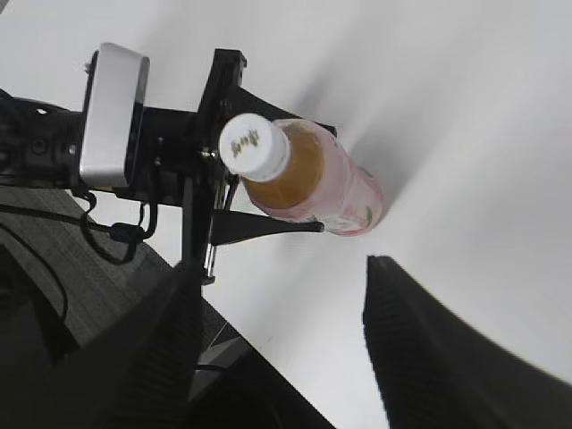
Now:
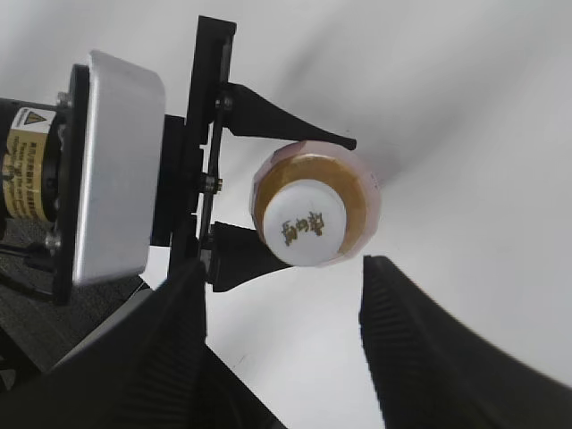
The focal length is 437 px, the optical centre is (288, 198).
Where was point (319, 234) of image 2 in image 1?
[256, 145]
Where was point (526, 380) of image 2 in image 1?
on the gripper
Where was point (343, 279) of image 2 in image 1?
[354, 259]
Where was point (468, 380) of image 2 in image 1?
on the gripper
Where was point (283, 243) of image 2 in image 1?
[232, 156]
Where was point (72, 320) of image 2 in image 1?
hidden
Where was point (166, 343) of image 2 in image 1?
on the gripper
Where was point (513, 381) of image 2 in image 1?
on the gripper
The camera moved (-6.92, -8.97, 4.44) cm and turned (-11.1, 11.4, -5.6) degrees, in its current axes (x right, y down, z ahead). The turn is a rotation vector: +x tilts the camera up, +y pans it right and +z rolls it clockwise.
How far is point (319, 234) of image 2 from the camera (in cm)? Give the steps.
In image 1: (256, 145)
Lens distortion: small
Corrected for the turn = (256, 145) rotated by (11.1, -11.4, 5.6) degrees = (173, 45)
Shift in y = 45 - 234 = -189 px
Pixels from centre = 45 - 198 = -153 px
Depth = (focal length * move down - pixels from centre * move ahead) / shift = (437 * (-8.97) - (-153) * 4.44) / (-189) = (-3919.89 - (-679.32)) / (-189) = -3240.57 / (-189) = 17.1 cm
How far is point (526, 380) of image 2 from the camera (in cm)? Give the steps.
In image 1: it moves with the camera, so can't triangulate
Depth by eye ≈ 6.6 cm
